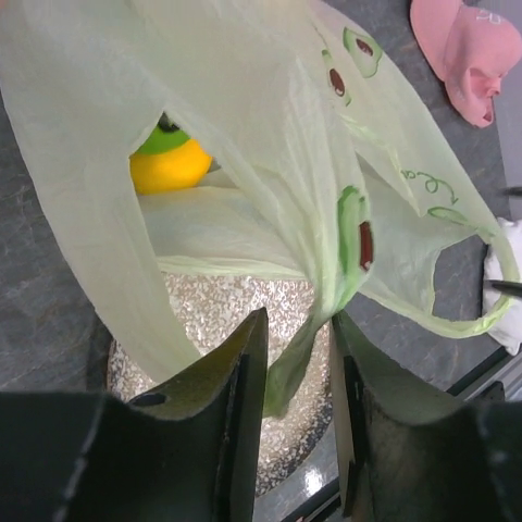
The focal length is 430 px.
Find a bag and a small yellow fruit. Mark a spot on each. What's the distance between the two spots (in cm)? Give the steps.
Bag: at (390, 196), depth ≈ 37.2 cm
Small yellow fruit: at (176, 169), depth ≈ 34.3 cm
Gap across the image ≈ 17.9 cm
Depth gap = 37.2 - 34.3 = 2.9 cm
Straight-line distance = √(gap across the image² + depth gap²) = √(17.9² + 2.9²) = 18.1 cm
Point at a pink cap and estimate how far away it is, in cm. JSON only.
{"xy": [471, 46], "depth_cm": 64.9}
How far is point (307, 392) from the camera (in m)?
0.482
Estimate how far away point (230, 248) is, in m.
0.333
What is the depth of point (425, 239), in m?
0.368
